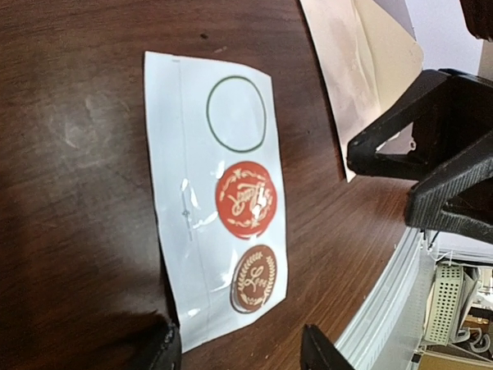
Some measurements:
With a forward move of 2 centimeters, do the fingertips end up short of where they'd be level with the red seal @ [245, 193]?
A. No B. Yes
B.
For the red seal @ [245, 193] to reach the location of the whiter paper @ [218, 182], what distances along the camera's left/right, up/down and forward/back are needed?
left 1.1 centimeters, then up 0.4 centimeters, then back 1.0 centimeters
